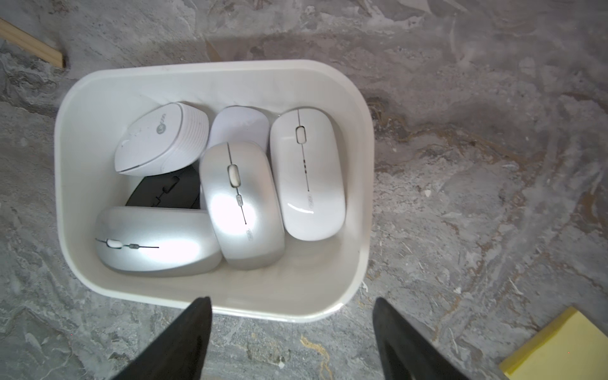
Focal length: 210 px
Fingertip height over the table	11.7 centimetres.
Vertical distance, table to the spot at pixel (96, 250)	6.0 centimetres.
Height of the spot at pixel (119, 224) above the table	5.9 centimetres.
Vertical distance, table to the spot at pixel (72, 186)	6.2 centimetres.
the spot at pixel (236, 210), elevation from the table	4.9 centimetres.
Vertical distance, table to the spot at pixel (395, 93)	0.0 centimetres.
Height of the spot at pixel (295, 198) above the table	3.2 centimetres.
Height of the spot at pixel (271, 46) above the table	0.0 centimetres.
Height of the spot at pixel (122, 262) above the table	6.1 centimetres.
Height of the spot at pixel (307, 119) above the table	2.4 centimetres.
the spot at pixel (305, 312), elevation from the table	6.7 centimetres.
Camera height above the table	20.9 centimetres.
